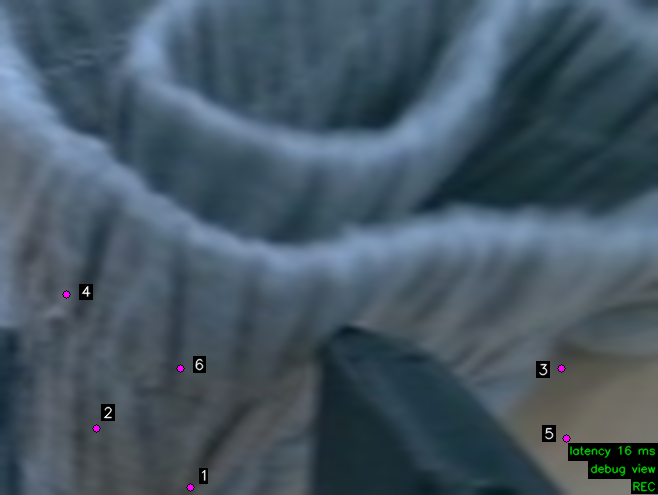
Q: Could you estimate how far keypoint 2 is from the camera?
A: About 118 millimeters.
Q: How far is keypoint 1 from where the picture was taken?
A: About 131 millimeters.
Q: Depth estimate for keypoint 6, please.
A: About 105 millimeters.
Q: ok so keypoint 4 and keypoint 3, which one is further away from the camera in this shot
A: Keypoint 3.
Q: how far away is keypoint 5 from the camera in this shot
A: About 195 millimeters.
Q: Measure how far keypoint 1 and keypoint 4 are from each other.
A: About 39 millimeters.
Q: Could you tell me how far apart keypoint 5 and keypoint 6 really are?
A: About 106 millimeters.
